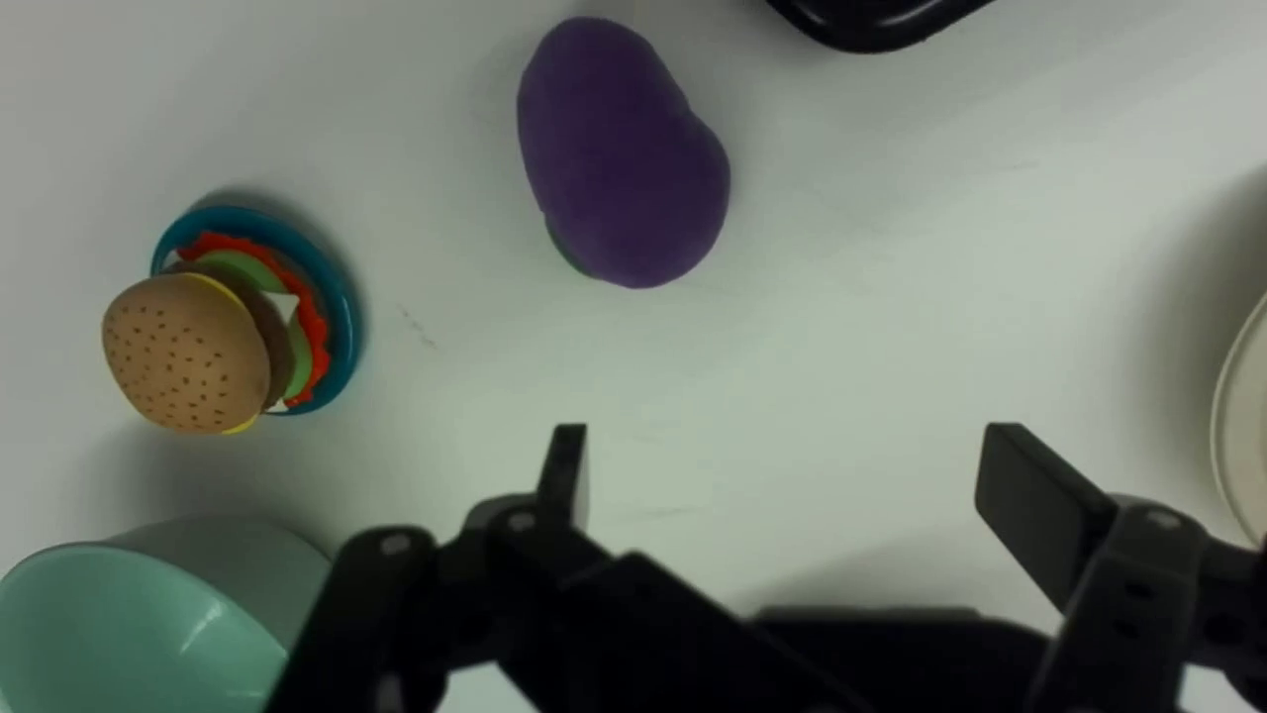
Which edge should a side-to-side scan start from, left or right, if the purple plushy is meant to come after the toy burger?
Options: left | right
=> left
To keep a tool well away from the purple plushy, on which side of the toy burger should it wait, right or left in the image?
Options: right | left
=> left
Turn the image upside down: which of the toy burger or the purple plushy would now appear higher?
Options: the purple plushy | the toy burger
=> the toy burger
